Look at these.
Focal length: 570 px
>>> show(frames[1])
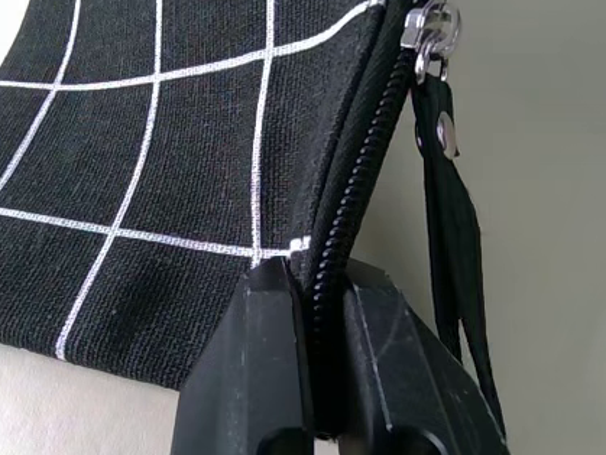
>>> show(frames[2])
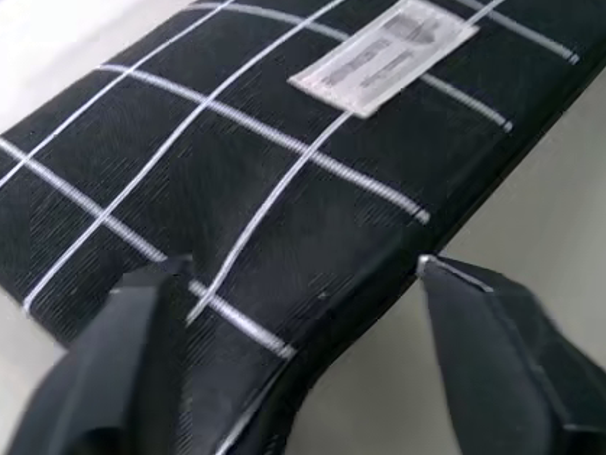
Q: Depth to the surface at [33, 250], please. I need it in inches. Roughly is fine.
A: ~6 in
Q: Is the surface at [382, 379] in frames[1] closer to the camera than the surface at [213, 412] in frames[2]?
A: Yep
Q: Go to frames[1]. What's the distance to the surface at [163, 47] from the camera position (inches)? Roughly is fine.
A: ~6 in
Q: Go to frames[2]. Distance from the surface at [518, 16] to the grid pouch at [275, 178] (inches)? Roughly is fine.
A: ~4 in
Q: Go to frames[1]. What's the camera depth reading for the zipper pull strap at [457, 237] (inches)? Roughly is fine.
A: ~3 in
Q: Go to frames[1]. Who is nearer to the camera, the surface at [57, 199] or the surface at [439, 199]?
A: The surface at [439, 199]
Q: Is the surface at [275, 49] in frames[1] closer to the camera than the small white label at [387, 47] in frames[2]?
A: Yep
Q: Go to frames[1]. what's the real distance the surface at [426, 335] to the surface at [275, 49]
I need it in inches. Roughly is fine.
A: ~3 in
